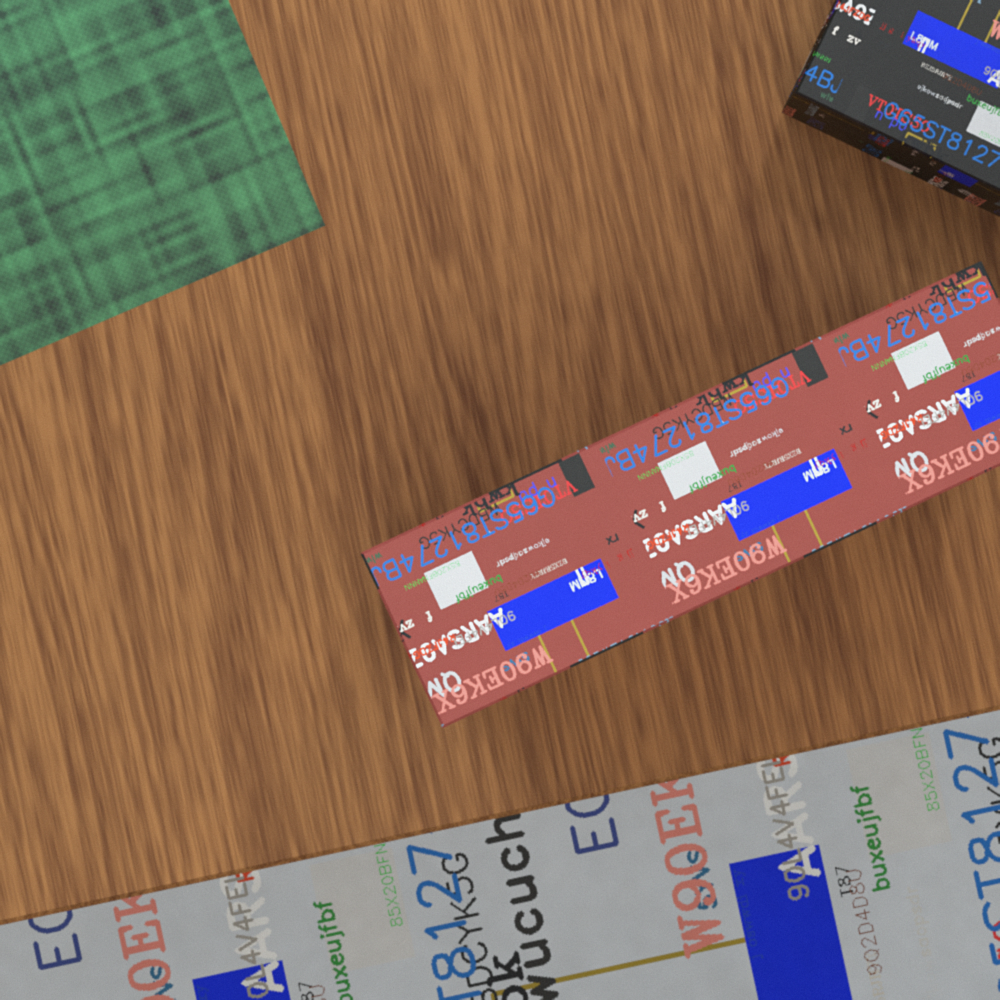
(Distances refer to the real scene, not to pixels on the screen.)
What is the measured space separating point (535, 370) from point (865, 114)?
0.157 m

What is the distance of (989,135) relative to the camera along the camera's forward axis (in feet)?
4.393

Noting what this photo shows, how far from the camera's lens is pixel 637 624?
1.142 metres

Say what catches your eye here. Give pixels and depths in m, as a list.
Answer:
- box [699, 498]: 1.142 m

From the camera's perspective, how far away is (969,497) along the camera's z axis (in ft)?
4.604

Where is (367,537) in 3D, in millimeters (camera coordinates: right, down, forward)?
(-48, 14, 1403)

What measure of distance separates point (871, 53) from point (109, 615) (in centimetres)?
34.0

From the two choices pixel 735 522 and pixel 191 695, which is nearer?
pixel 735 522

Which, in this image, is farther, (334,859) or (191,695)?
(334,859)

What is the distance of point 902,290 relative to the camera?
4.606 ft

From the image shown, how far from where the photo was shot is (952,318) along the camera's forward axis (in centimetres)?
114.3

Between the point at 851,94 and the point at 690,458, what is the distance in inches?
9.59

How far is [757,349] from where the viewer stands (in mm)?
1404

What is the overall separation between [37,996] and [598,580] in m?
1.086

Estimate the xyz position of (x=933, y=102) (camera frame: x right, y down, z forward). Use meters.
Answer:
(0.150, -0.137, 1.339)

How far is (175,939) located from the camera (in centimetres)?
215.9

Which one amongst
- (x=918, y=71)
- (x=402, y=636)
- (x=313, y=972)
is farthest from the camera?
(x=313, y=972)

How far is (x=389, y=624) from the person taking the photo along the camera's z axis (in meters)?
1.403
